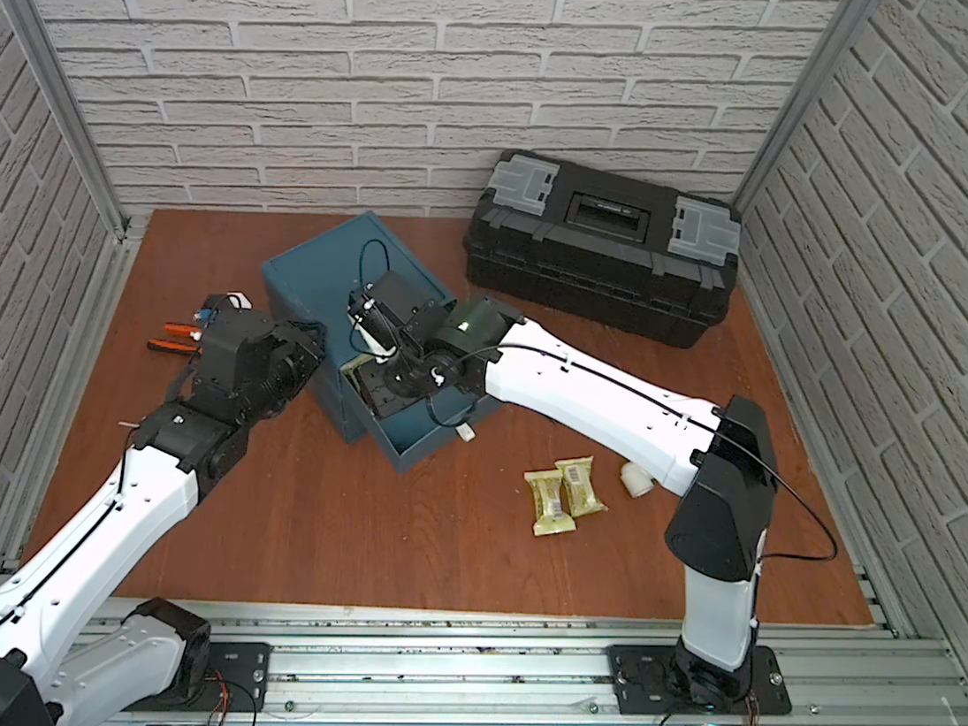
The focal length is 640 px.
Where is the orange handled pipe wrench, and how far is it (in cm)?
(190, 334), 58.9 cm
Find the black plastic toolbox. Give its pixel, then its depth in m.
(612, 248), 0.970 m
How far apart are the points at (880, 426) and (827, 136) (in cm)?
44.2
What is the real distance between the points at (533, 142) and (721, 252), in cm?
36.1
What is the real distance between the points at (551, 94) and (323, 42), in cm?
38.0
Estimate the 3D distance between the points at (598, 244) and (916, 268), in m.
0.392
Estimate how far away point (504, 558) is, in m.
0.850
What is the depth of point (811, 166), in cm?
103.4
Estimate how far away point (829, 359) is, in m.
0.988
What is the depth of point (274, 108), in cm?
107.8
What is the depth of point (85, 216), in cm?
116.4
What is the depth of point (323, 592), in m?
0.821
